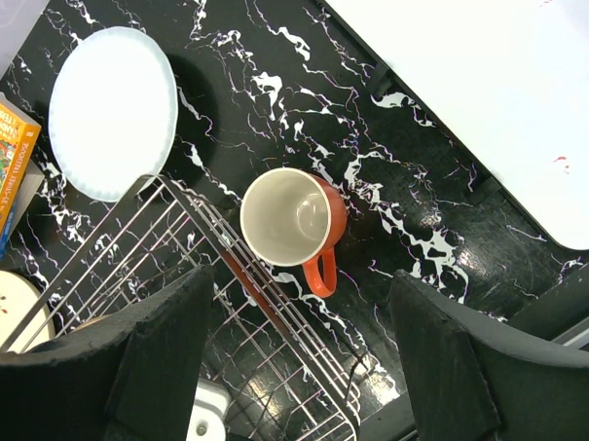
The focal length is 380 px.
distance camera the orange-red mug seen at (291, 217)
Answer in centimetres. 41.0 centimetres, roughly.
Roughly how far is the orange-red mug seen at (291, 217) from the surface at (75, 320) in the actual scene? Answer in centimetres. Roughly 37.7 centimetres in a straight line.
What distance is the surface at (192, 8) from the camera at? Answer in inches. Its depth is about 18.6 inches.
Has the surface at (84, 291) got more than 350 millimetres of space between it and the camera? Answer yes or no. yes
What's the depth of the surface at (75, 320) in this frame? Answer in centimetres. 55.3 centimetres.
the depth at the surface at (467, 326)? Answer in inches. About 3.4 inches from the camera.
